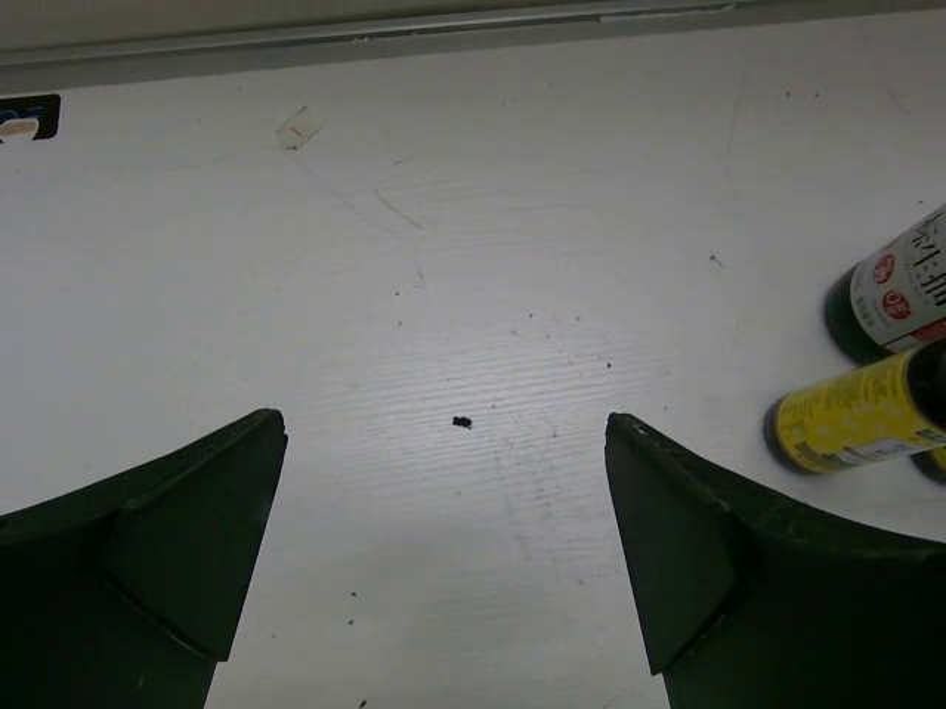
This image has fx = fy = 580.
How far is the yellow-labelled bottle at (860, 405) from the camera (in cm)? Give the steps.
Physical span ~ 3.8 cm
Opposite edges: (850, 373), (879, 460)
Apparent span = sqrt((879 - 850)**2 + (460 - 373)**2) = 92 px
Distance from the camera = focal length * physical span / apparent span = 580 * 3.8 / 92 = 24.0 cm
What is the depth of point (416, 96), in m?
0.372
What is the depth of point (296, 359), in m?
0.320
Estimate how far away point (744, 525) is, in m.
0.077
